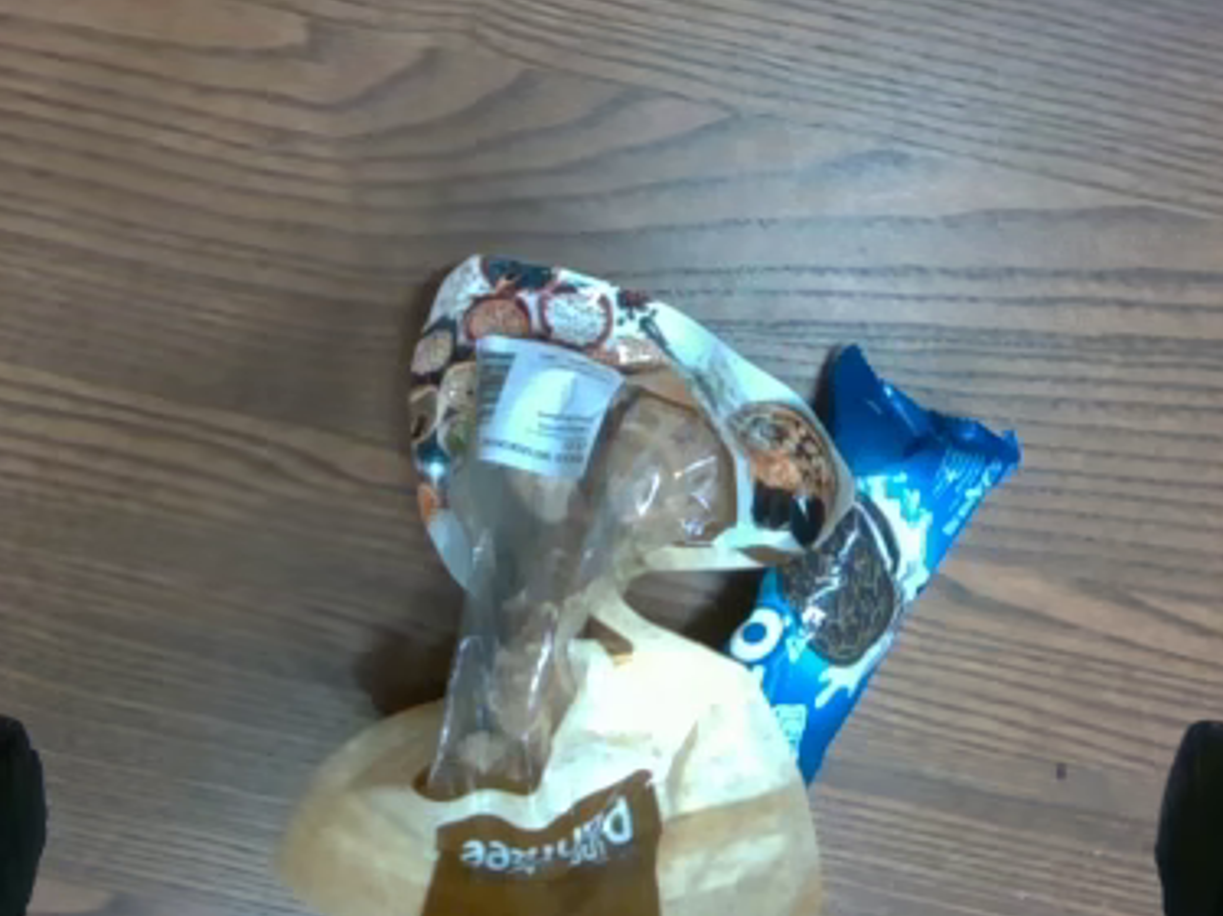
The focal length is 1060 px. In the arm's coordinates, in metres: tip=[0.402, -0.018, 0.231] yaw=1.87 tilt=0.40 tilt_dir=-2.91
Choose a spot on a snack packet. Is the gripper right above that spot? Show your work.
Snack packet: pixel (549, 839)
Where the gripper would land: (559, 492)
Error right in the picture ≈ -0.002 m
Error up in the picture ≈ -0.097 m
Picture right, in the arm's axes = (cos(yaw), sin(yaw)) = (cos(1.87), sin(1.87)) = (-0.295, 0.956)
Picture up, in the arm's axes = (-sin(yaw), cos(yaw)) = (-0.956, -0.295)
Move = error right · picture right + error up · picture up = -0.002 · (-0.295, 0.956) + (-0.097) · (-0.956, -0.295) = (0.093, 0.027) m
Target = tip + move = (0.402, -0.018) + (0.093, 0.027) = (0.495, 0.009) m
Distance to move = √(0.093² + 0.027²) = 0.097 m
Lined up (within 0.02 m)? 0.097 ≥ 0.02, so no
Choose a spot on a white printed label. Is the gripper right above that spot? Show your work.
White printed label: pixel (549, 389)
Where the gripper would land: (559, 492)
Error right in the picture ≈ -0.002 m
Error up in the picture ≈ 0.027 m
Picture right, in the arm's axes = (cos(yaw), sin(yaw)) = (cos(1.87), sin(1.87)) = (-0.295, 0.956)
Picture up, in the arm's axes = (-sin(yaw), cos(yaw)) = (-0.956, -0.295)
Move = error right · picture right + error up · picture up = -0.002 · (-0.295, 0.956) + 0.027 · (-0.956, -0.295) = (-0.025, -0.010) m
Target = tip + move = (0.402, -0.018) + (-0.025, -0.010) = (0.377, -0.028) m
Distance to move = √((-0.025)² + (-0.010)²) = 0.027 m
Lined up (within 0.02 m)? 0.027 ≥ 0.02, so no
